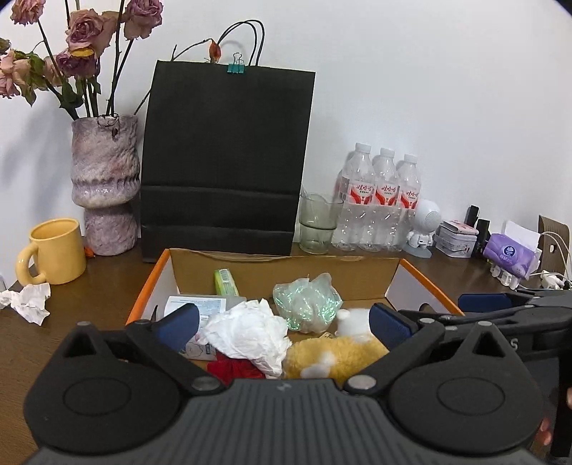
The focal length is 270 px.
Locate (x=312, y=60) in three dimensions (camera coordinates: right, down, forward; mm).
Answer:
(55, -356, 445)

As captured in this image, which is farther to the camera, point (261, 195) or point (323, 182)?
point (323, 182)

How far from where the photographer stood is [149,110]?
33.0cm

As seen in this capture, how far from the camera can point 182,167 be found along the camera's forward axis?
375 millimetres

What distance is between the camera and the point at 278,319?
22.8cm

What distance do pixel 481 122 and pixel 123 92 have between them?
35.31 inches

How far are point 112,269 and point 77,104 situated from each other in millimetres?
277

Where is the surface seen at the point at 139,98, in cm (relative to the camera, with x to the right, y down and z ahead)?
(-27.8, -27.2, 40.5)

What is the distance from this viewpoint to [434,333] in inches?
3.22

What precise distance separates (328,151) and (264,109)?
201mm

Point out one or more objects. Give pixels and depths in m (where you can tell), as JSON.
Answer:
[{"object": "black paper bag", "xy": [225, 161], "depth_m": 0.386}, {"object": "purple tissue pack", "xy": [509, 254], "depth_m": 0.471}, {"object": "crumpled white paper ball", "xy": [250, 333], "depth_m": 0.190}, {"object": "shiny green plastic wad", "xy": [307, 300], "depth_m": 0.287}, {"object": "glass", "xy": [316, 224]}, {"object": "yellow mug", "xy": [54, 250]}]

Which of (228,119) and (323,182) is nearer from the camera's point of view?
(228,119)

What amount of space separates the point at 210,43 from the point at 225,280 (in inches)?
16.21

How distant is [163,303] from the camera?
26.5cm

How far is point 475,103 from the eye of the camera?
0.535 metres

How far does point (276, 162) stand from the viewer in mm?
398

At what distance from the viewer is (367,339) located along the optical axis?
0.222 meters

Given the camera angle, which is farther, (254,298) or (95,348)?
(254,298)
